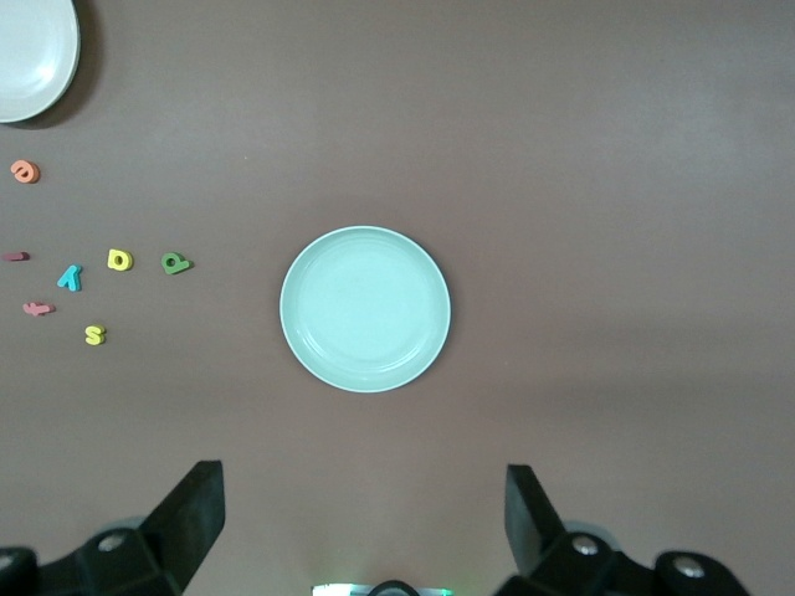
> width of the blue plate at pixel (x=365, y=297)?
19.9 cm
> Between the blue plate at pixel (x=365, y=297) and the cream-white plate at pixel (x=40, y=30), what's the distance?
46.9 cm
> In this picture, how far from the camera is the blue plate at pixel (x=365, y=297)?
57.8 cm
